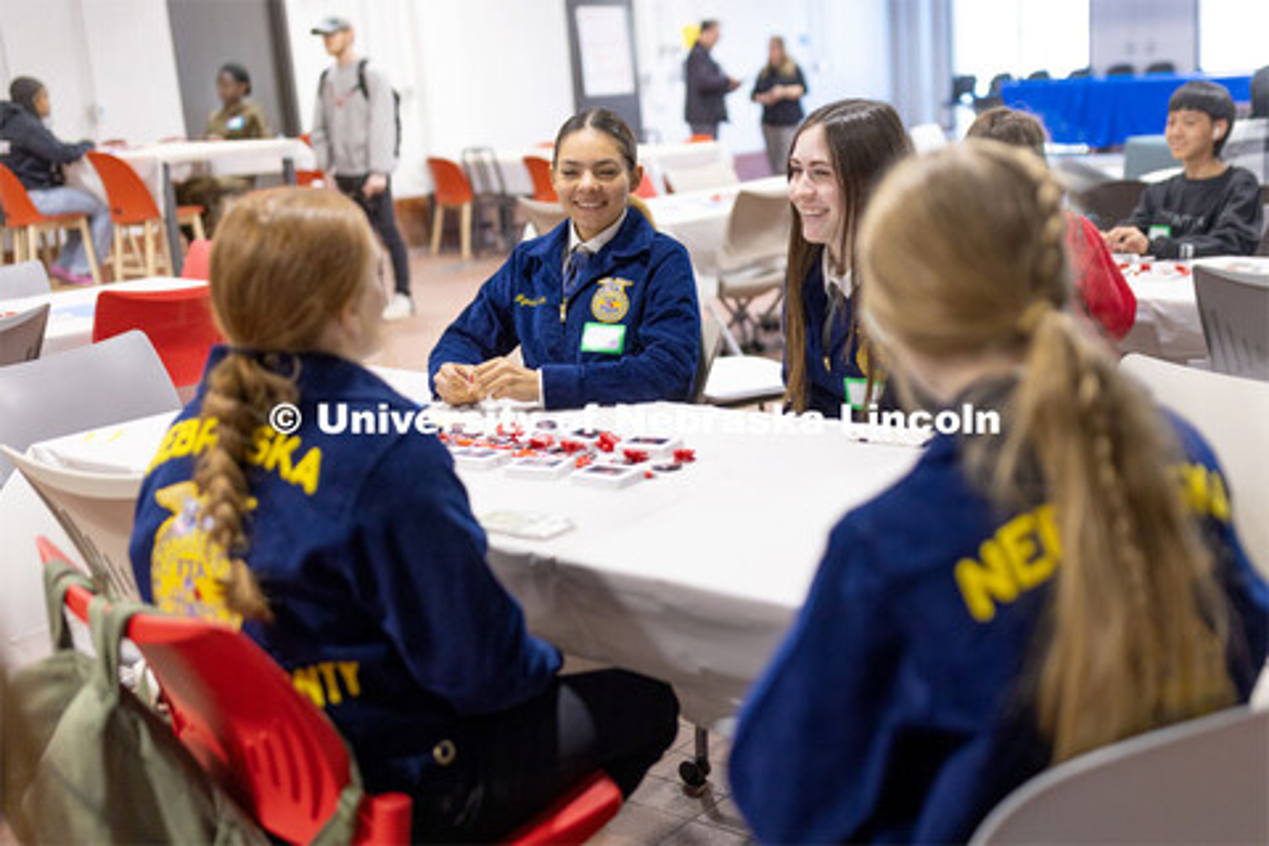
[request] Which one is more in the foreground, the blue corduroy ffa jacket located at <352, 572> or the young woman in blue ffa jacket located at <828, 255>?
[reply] the blue corduroy ffa jacket
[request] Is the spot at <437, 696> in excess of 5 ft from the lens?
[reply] yes
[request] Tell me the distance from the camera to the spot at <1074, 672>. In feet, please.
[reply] 7.8 ft
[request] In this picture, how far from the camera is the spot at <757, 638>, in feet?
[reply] 9.7 ft
